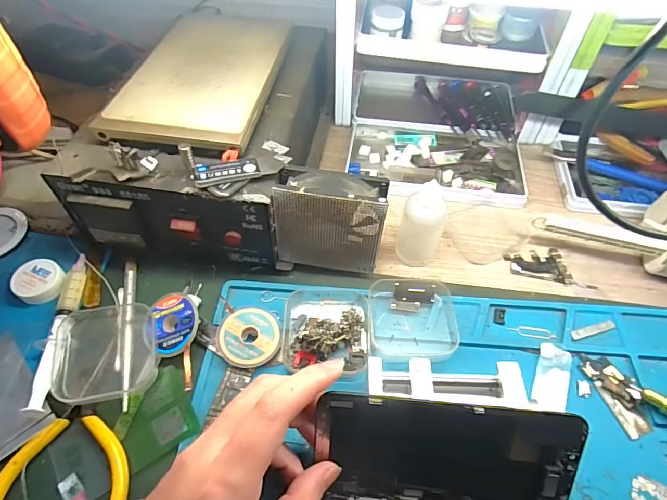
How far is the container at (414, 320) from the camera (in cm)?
31.0
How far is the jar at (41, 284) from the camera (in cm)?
32.3
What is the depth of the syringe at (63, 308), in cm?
30.0
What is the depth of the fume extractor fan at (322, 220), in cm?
31.9
